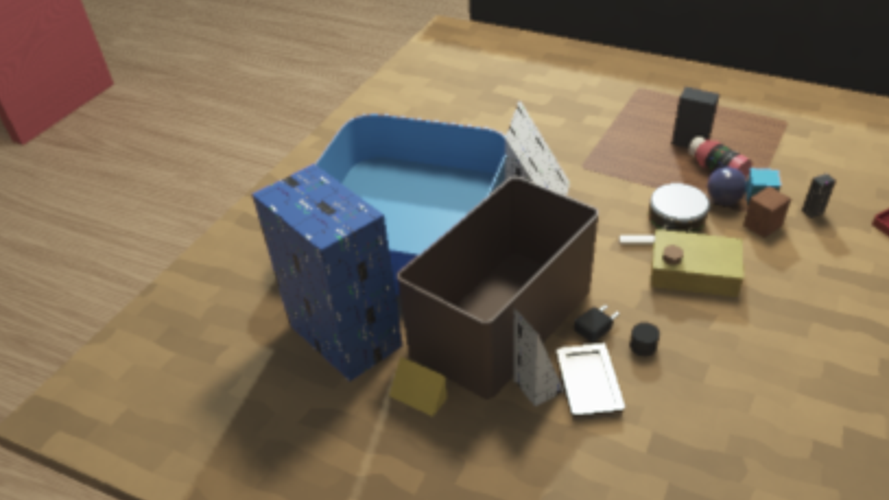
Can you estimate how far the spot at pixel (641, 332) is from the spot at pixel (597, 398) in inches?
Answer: 4.2in
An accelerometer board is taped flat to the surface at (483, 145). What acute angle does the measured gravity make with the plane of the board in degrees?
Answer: 0 degrees
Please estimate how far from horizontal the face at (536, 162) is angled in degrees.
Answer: 59 degrees
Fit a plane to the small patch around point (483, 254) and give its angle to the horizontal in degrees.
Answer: 90 degrees
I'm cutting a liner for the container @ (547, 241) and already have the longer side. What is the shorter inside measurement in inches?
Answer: 5.1in
